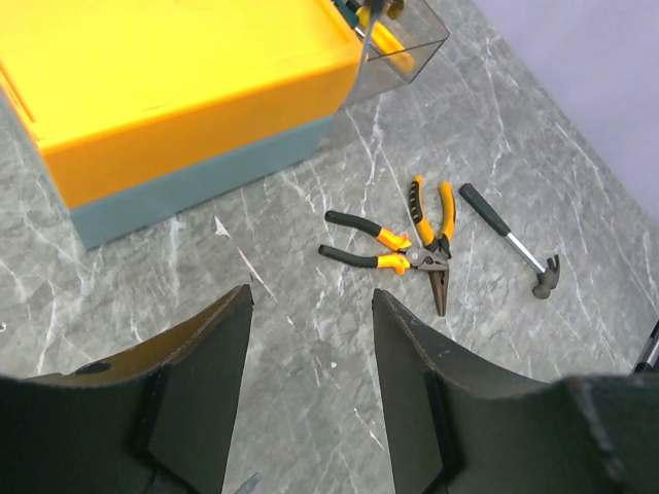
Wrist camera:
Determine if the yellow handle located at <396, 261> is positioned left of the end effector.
no
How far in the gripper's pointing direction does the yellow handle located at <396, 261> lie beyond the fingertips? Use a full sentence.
Looking down the gripper's axis, the fingertips are behind the yellow handle located at <396, 261> by 171 mm.
